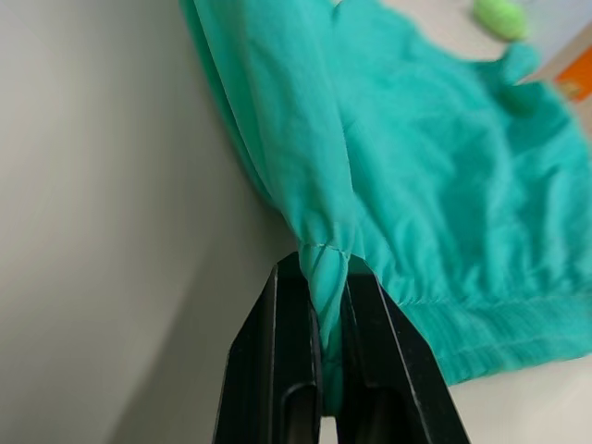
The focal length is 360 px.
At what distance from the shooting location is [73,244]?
0.099 metres

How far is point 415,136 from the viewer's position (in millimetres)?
185

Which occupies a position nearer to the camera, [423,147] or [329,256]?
[329,256]

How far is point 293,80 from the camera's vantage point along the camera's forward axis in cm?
7.6

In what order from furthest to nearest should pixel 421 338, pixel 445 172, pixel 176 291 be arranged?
pixel 445 172 > pixel 176 291 > pixel 421 338

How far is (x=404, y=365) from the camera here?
5.9cm

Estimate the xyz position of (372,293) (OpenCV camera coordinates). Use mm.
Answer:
(14, 14, 67)

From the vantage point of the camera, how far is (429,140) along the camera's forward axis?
18.9 centimetres

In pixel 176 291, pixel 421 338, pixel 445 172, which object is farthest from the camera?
pixel 445 172

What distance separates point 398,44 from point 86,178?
203 millimetres

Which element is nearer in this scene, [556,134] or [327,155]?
[327,155]

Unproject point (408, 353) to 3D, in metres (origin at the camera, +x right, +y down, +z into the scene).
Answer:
(0.019, 0.023, 0.060)

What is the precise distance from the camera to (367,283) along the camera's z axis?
68 mm

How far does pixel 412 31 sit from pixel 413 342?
24.6 cm

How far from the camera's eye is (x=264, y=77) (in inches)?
3.05

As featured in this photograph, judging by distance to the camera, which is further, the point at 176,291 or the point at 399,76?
the point at 399,76

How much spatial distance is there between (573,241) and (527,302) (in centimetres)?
6.6

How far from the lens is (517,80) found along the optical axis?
0.912 ft

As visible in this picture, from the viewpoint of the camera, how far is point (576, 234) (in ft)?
0.610

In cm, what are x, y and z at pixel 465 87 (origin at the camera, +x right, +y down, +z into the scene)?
(11.2, -8.7, 23.7)

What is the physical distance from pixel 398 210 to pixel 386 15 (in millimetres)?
172

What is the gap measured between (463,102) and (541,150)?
0.056m

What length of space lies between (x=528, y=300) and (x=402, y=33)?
0.605 feet
